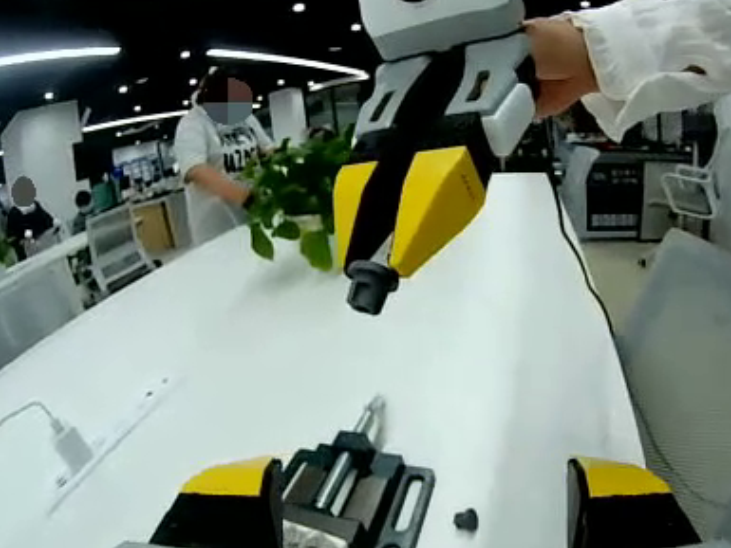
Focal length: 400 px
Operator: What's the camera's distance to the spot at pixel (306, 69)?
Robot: It's roughly 214.6 inches from the lens.
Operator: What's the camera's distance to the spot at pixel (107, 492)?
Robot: It's roughly 12.8 inches from the lens.
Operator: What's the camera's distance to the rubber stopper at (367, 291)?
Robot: It's roughly 5.4 inches from the lens.
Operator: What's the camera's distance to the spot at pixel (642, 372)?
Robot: It's roughly 13.8 inches from the lens.
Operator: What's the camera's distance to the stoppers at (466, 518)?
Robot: It's roughly 9.9 inches from the lens.
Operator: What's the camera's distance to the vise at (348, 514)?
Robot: It's roughly 10.3 inches from the lens.
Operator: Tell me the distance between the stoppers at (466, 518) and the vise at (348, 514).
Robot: The distance is about 3.5 inches.
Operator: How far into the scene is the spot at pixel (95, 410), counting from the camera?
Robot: Roughly 18.8 inches from the viewpoint.
